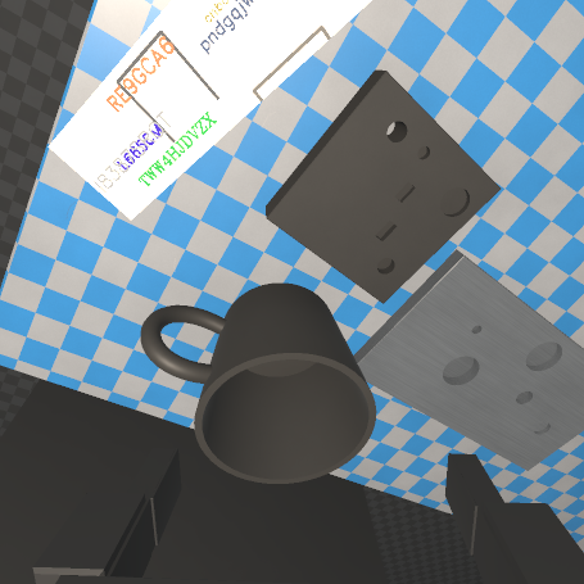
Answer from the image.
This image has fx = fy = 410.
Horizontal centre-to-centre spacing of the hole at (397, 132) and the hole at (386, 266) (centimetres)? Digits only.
7.3
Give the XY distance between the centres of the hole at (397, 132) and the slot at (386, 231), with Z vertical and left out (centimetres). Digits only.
5.2
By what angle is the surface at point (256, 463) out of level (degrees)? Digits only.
85
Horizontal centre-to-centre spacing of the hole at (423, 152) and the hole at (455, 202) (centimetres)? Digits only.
3.4
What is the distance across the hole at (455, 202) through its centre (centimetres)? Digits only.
1.6
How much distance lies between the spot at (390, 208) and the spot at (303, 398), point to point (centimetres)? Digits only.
13.3
